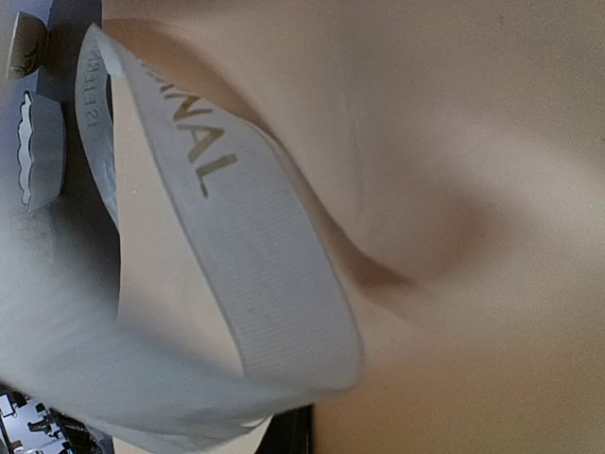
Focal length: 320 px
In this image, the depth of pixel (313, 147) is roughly 4.1 inches.
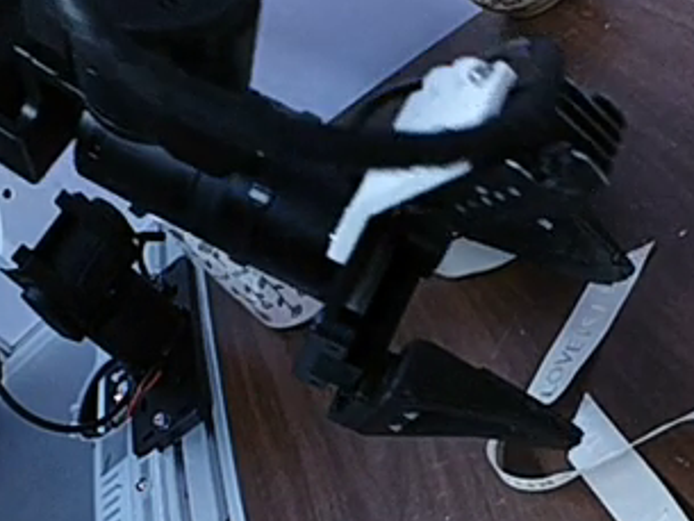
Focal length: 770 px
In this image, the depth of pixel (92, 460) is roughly 22.2 inches.
